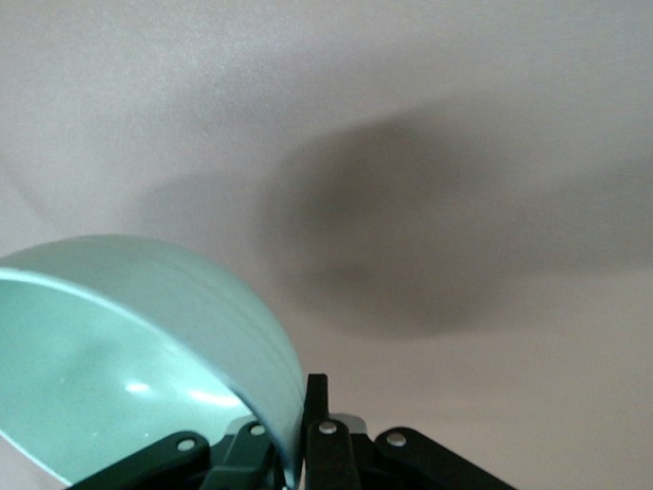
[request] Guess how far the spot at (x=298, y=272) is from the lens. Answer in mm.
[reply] 260 millimeters
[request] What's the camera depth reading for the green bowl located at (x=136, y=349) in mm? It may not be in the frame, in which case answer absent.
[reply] 184 millimeters
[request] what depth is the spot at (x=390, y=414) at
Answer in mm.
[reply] 299 millimeters
